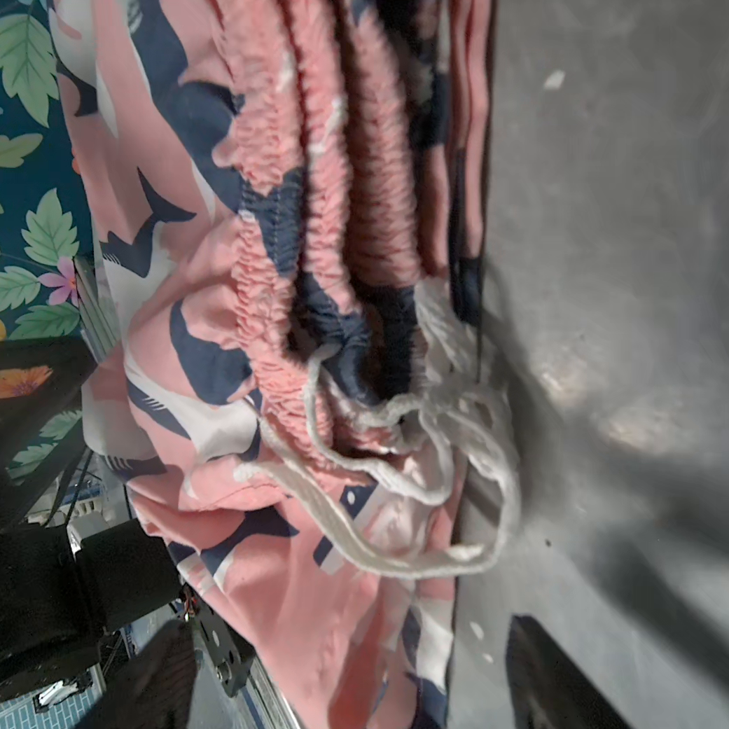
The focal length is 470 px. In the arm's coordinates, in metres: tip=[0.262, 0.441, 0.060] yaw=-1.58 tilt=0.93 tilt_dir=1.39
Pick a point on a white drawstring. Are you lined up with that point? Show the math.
White drawstring: at (415, 568)
Going straight down, the gripper lands at: (443, 565)
Gap right in the picture ≈ -0.004 m
Gap up in the picture ≈ -0.001 m
Picture right, in the arm's axes = (cos(yaw), sin(yaw)) = (cos(-1.58), sin(-1.58)) = (-0.009, -1.000)
Picture up, in the arm's axes = (-sin(yaw), cos(yaw)) = (1.000, -0.009)
Move = gap right × picture right + gap up × picture up = -0.004 × (-0.009, -1.000) + (-0.001) × (1.000, -0.009) = (-0.001, 0.004) m
Target = tip + move = (0.262, 0.441) + (-0.001, 0.004) = (0.261, 0.445) m
Distance to move = √((-0.001)² + 0.004²) = 0.004 m
Lined up (within 0.02 m)? 0.004 < 0.02, so yes
